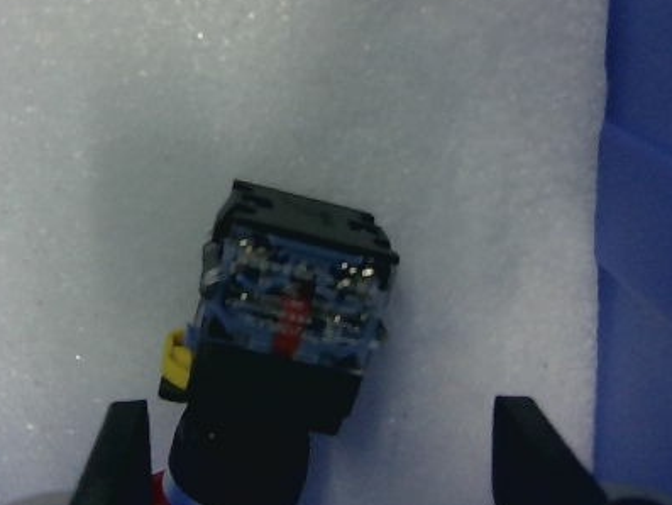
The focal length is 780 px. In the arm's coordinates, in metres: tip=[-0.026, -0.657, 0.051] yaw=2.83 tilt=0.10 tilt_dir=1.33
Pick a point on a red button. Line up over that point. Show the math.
Red button: at (286, 339)
Going straight down, the gripper lands at: (317, 435)
Error right in the picture ≈ -0.006 m
Error up in the picture ≈ 0.022 m
Picture right, in the arm's axes = (cos(yaw), sin(yaw)) = (cos(2.83), sin(2.83)) = (-0.952, 0.307)
Picture up, in the arm's axes = (-sin(yaw), cos(yaw)) = (-0.307, -0.952)
Move = error right × picture right + error up × picture up = -0.006 × (-0.952, 0.307) + 0.022 × (-0.307, -0.952) = (-0.001, -0.023) m
New position = tip + move = (-0.026, -0.657) + (-0.001, -0.023) = (-0.027, -0.680) m
Distance to move = √((-0.001)² + (-0.023)²) = 0.023 m
Lined up before the move (within 0.02 m)? 0.023 ≥ 0.02, so no
